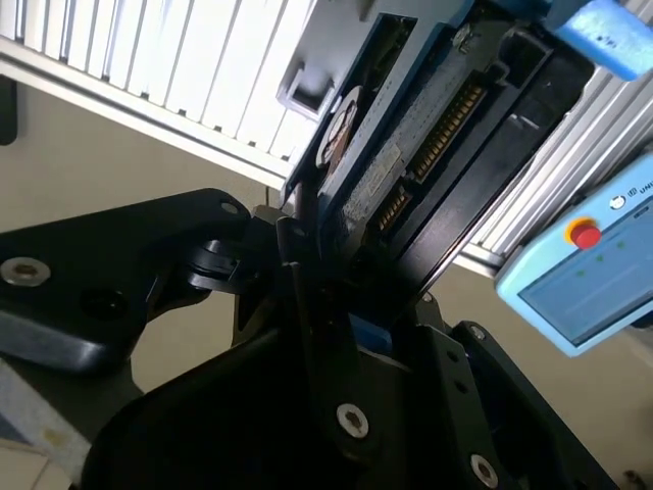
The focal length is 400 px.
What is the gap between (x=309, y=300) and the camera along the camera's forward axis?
8.7 centimetres

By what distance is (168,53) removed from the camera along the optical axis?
400 mm

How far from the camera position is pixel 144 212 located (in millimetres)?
87

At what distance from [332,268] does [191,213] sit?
0.127 feet

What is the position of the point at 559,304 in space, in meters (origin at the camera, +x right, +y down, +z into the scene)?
(0.315, 0.076, 0.541)

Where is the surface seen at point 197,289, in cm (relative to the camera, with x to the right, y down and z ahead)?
(-3.2, 1.0, 9.8)

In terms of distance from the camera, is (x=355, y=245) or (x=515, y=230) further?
(x=515, y=230)

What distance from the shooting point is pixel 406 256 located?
0.335 feet

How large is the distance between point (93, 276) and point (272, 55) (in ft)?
1.281

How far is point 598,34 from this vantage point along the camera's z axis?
7.1 cm

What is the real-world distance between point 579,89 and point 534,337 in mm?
1939

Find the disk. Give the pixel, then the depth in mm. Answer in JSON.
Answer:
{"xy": [407, 153], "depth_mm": 101}

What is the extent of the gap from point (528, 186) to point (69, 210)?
4.675 ft

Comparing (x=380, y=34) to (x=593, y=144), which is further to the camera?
(x=593, y=144)

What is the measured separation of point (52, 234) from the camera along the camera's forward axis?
7.1 centimetres

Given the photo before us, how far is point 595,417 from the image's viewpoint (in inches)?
83.39

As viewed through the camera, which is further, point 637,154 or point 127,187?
point 127,187

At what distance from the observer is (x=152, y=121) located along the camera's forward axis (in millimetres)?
438
